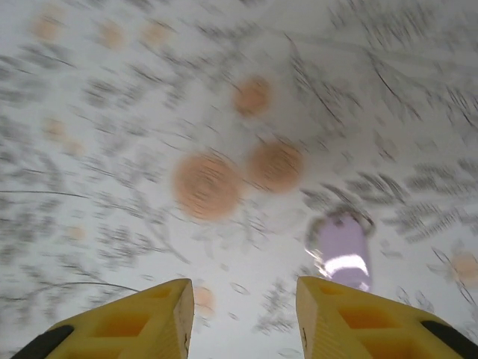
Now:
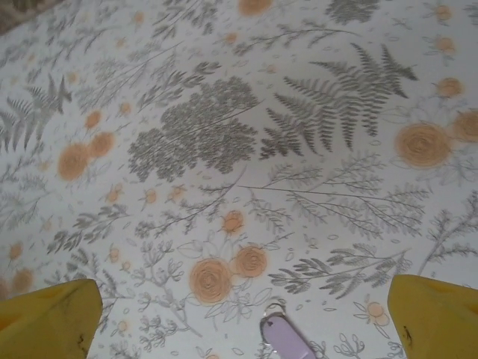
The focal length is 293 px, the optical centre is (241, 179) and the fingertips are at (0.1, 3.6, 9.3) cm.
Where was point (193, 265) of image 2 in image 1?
[182, 162]
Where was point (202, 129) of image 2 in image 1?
out of view
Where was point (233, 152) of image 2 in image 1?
out of view
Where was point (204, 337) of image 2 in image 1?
[192, 265]
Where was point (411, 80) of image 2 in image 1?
out of view
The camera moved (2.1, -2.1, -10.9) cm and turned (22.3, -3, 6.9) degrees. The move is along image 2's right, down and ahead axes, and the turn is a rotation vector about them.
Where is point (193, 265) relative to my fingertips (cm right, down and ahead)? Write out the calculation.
In image 1: (182, 162)
Lens distortion: small
Corrected for the turn = (182, 162) rotated by (-22.3, 3, -6.9) degrees = (200, 286)
Disparity in y = 286 - 265 = 21 px
Pixels from centre = 286 - 179 = 107 px
Depth = (focal length · move down - pixels from centre · move ahead) / disparity = (293 · (-2.1) - 107 · (-10.9)) / 21 = (-615.3 - (-1166.3)) / 21 = 551 / 21 = 26.2 cm
Right of the camera = (x - centre x) · depth / focal length = (193 - 241) · 26.2 / 293 = -4.3 cm
Down from the camera = (y - centre y) · depth / focal length = (265 - 179) · 26.2 / 293 = 7.7 cm
From the fingertips = (right, down, depth) - fingertips = (-4.3, 7.7, 26.2) - (0.1, 3.6, 9.3) = (-4.4, 4.1, 16.9) cm
Between the fingers? no
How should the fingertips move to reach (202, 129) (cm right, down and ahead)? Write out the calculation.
In image 1: out of view, so can't triangulate
Estimated depth ≈ 30.6 cm
Right of the camera = (x - centre x) · depth / focal length = (202 - 241) · 30.6 / 293 = -4.1 cm
Down from the camera = (y - centre y) · depth / focal length = (129 - 179) · 30.6 / 293 = -5.2 cm
From the fingertips = (right, down, depth) - fingertips = (-4.1, -5.2, 30.6) - (0.1, 3.6, 9.3) = (-4.2, -8.8, 21.3) cm
Between the fingers? no
